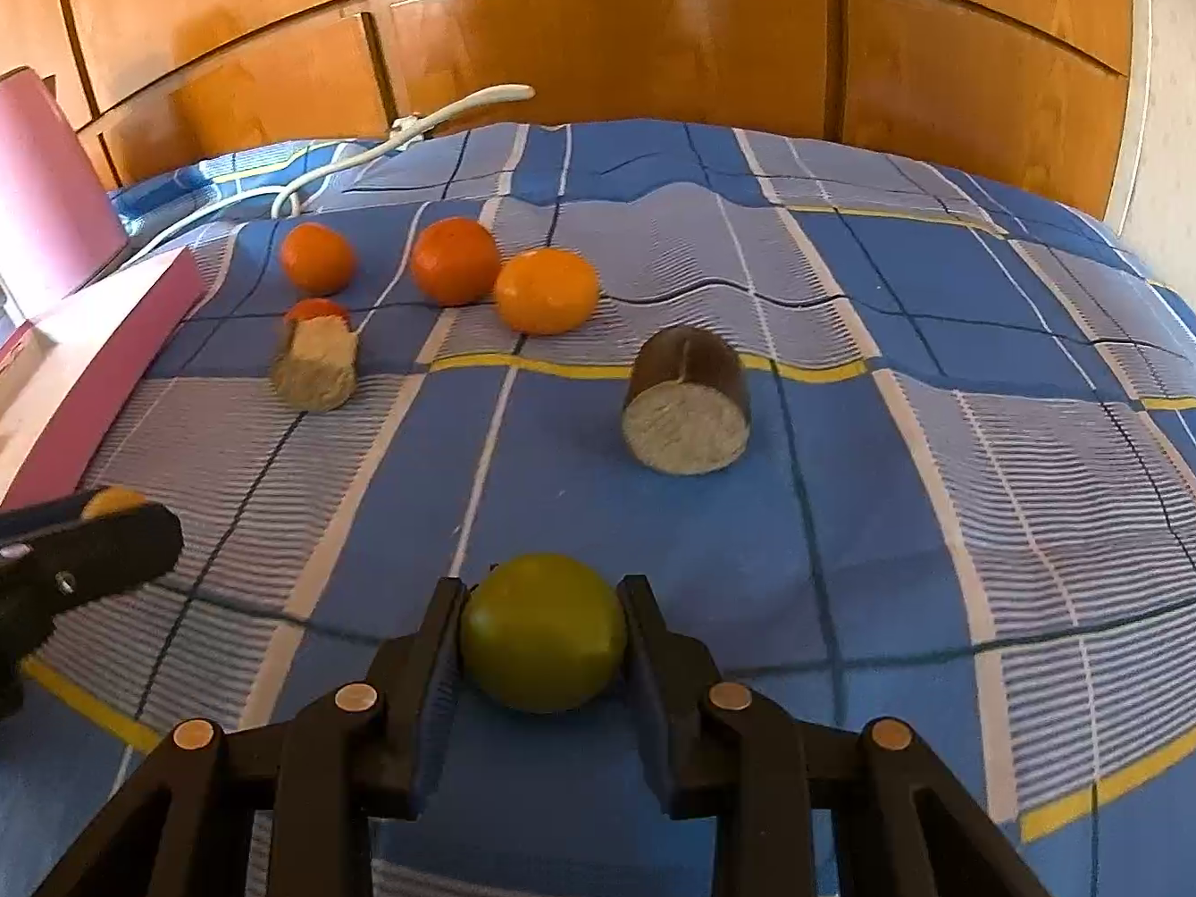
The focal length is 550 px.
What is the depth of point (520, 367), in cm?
19.4
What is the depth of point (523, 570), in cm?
10.6
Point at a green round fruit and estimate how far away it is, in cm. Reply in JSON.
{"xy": [544, 626], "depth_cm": 9.5}
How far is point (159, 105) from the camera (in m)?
0.400
